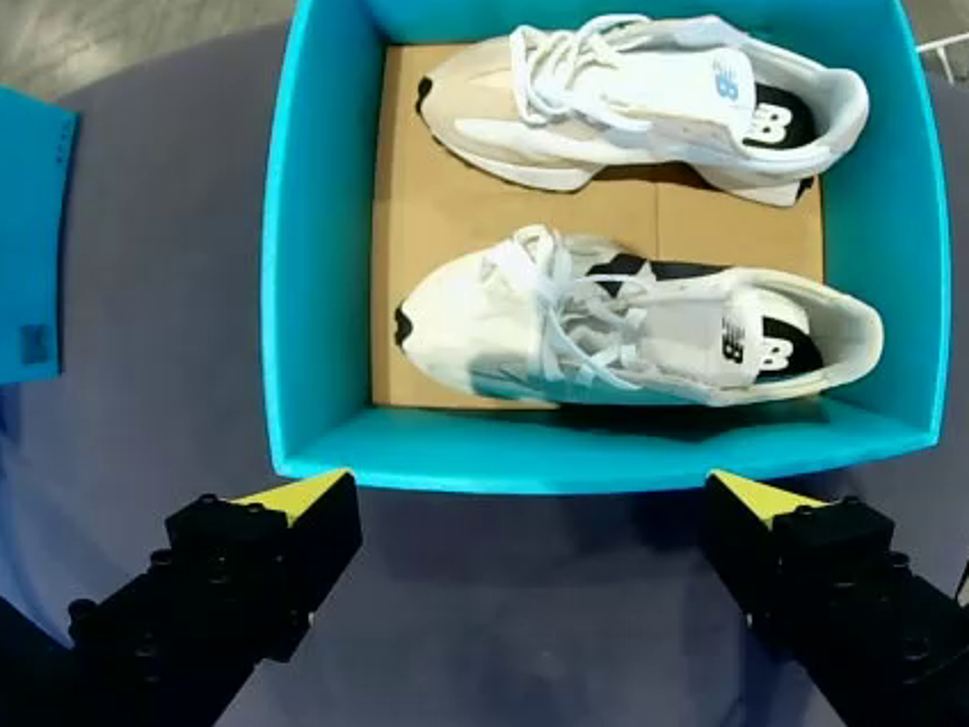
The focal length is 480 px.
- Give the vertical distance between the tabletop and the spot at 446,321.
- 71 millimetres
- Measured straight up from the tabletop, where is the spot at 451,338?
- 72 millimetres
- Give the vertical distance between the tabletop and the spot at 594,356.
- 92 millimetres
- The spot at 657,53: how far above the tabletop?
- 89 millimetres
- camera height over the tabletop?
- 340 millimetres
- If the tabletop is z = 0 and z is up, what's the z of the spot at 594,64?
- 87 millimetres
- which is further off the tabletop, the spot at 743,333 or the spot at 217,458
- the spot at 743,333
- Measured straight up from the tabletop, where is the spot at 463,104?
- 69 millimetres
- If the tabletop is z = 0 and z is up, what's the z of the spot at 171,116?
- 0 millimetres
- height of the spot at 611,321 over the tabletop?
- 91 millimetres
